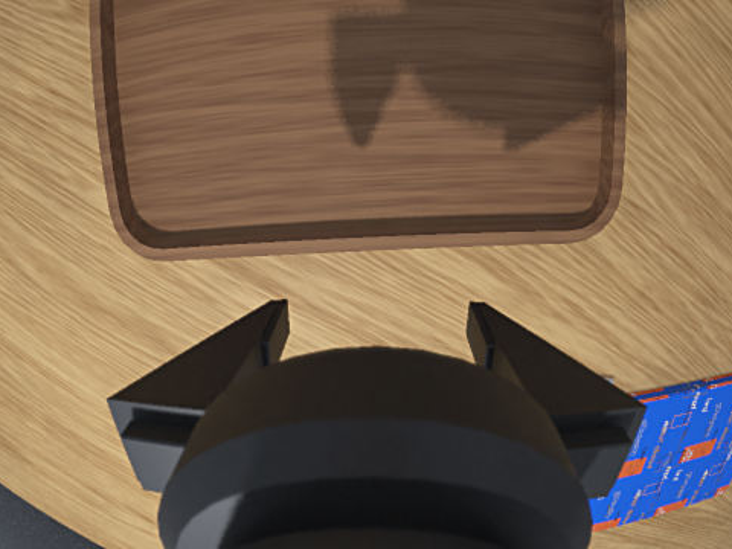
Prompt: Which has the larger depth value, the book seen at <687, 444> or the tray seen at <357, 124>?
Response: the book

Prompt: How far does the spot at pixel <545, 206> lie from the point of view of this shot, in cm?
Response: ~24 centimetres

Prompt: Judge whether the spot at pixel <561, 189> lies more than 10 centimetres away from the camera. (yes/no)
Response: yes

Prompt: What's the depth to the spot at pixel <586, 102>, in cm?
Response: ~21 centimetres

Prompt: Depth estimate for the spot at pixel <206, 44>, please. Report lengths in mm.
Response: ~206 millimetres

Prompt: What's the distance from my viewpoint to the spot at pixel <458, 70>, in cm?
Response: ~21 centimetres

